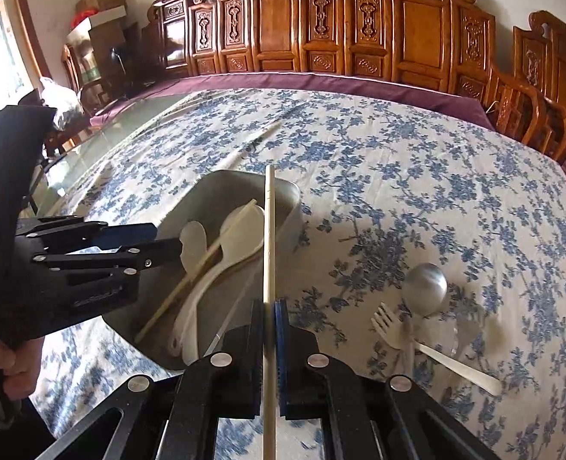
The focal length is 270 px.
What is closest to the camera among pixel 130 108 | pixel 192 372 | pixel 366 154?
pixel 192 372

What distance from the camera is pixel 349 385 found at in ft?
0.214

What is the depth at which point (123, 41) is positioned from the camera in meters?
1.290

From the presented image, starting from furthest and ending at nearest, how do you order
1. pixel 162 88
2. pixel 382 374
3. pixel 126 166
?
1. pixel 162 88
2. pixel 126 166
3. pixel 382 374

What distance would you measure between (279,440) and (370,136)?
17.55 inches

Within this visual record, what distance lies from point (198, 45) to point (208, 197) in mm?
1501

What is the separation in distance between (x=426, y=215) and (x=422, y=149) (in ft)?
0.539

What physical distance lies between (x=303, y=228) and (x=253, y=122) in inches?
11.97

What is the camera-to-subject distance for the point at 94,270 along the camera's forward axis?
0.355ft

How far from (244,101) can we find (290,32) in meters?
0.809

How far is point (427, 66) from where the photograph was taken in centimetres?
86.8

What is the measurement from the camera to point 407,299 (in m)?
0.222

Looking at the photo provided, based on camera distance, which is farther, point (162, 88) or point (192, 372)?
point (162, 88)

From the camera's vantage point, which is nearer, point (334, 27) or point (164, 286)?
point (164, 286)

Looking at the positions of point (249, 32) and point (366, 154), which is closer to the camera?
point (366, 154)

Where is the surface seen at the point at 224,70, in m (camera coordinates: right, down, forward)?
(-0.324, -0.923, 1.298)

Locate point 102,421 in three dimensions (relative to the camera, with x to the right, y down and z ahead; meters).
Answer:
(-0.048, 0.050, 0.044)

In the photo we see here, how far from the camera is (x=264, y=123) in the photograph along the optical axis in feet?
1.611

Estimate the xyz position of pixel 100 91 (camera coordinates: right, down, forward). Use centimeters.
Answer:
(-115.8, -92.2, 123.5)

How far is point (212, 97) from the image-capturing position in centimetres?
65.3

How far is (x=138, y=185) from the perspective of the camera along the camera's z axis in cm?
40.0

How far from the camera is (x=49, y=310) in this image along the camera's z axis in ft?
0.253

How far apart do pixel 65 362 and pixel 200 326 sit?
0.601 feet
